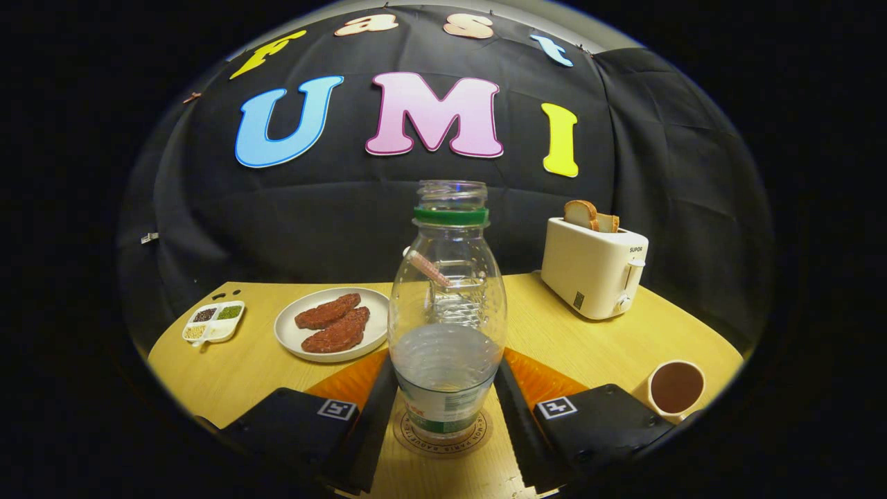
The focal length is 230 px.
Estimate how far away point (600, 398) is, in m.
0.062
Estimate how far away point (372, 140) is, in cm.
42.1
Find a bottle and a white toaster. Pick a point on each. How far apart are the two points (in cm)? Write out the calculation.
Bottle: at (448, 290), depth: about 8.6 cm
White toaster: at (592, 260), depth: about 29.5 cm
Gap across the image: about 21.7 cm
Depth gap = 29.5 - 8.6 = 20.9 cm
Straight-line distance = sqrt(gap across the image^2 + depth gap^2) = sqrt(21.7^2 + 20.9^2) = 30.1 cm
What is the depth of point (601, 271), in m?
0.282
